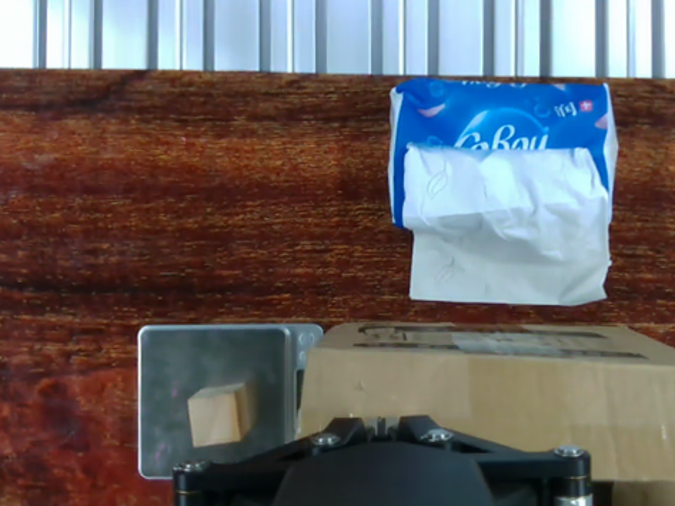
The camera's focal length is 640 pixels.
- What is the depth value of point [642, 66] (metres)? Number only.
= 0.45
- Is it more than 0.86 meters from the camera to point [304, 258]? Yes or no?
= No
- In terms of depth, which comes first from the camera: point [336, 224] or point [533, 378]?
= point [533, 378]
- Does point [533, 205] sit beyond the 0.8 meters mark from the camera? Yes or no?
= No
